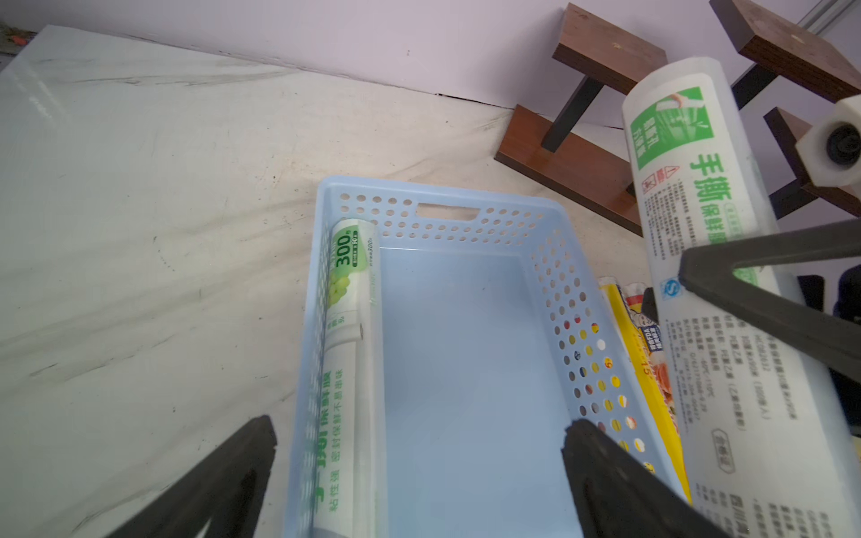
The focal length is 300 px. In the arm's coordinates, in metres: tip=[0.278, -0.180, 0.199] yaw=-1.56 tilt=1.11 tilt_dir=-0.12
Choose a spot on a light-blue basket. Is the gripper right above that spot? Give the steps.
Light-blue basket: pixel (491, 382)
Spot straight below the gripper: (374, 468)
Gap right in the picture ≈ 0.114 m
Gap up in the picture ≈ 0.071 m
Picture right, in the arm's axes = (cos(yaw), sin(yaw)) = (cos(-1.56), sin(-1.56)) = (0.011, -1.000)
Picture up, in the arm's axes = (-sin(yaw), cos(yaw)) = (1.000, 0.011)
Move = gap right × picture right + gap up × picture up = 0.114 × (0.011, -1.000) + 0.071 × (1.000, 0.011) = (0.072, -0.113) m
Goal = tip + move = (0.278, -0.180) + (0.072, -0.113) = (0.350, -0.293) m
Distance to move = √(0.072² + (-0.113)²) = 0.134 m
Lined up (within 0.02 m)? 0.134 ≥ 0.02, so no
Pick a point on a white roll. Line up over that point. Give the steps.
White roll: pixel (769, 454)
Spot straight below the gripper: (374, 468)
Gap right in the picture ≈ 0.124 m
Gap up in the picture ≈ -0.004 m
Picture right, in the arm's axes = (cos(yaw), sin(yaw)) = (cos(-1.56), sin(-1.56)) = (0.011, -1.000)
Picture up, in the arm's axes = (-sin(yaw), cos(yaw)) = (1.000, 0.011)
Move = gap right × picture right + gap up × picture up = 0.124 × (0.011, -1.000) + (-0.004) × (1.000, 0.011) = (-0.003, -0.124) m
Goal = tip + move = (0.278, -0.180) + (-0.003, -0.124) = (0.275, -0.304) m
Distance to move = √((-0.003)² + (-0.124)²) = 0.124 m
Already lined up (within 0.02 m)? 0.124 ≥ 0.02, so no
